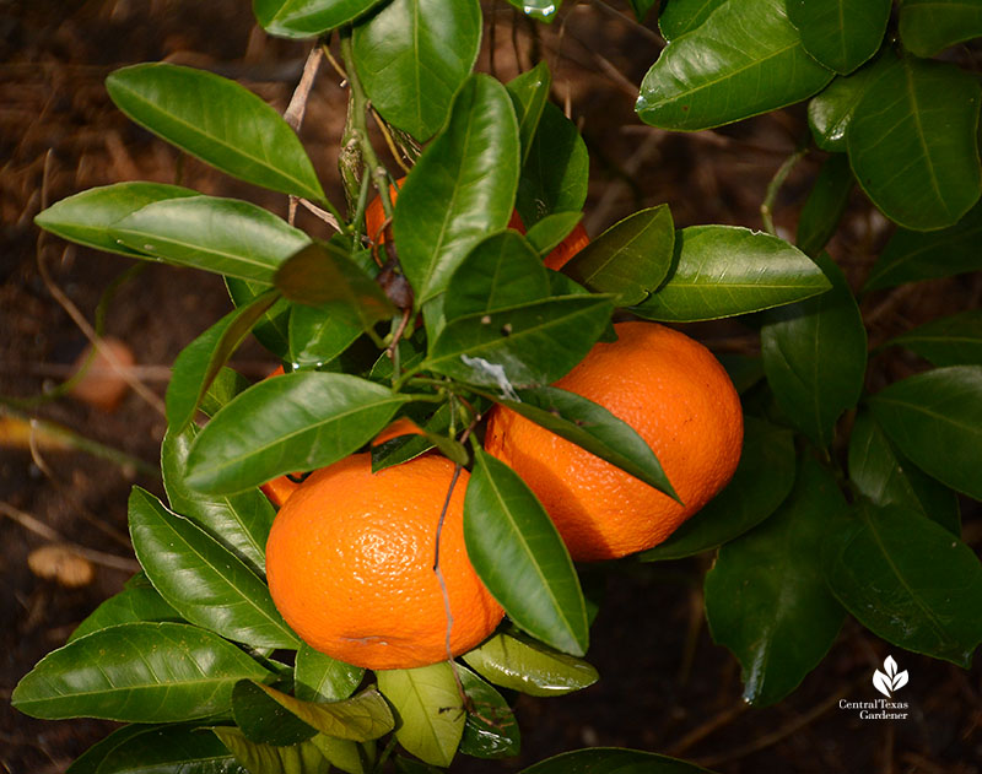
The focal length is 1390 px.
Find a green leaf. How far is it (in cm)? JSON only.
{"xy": [136, 676], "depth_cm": 39.0}
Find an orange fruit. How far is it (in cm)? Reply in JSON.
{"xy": [657, 413], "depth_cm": 35.2}
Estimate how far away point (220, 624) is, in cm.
39.8
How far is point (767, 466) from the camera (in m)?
0.46
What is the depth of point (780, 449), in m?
0.46
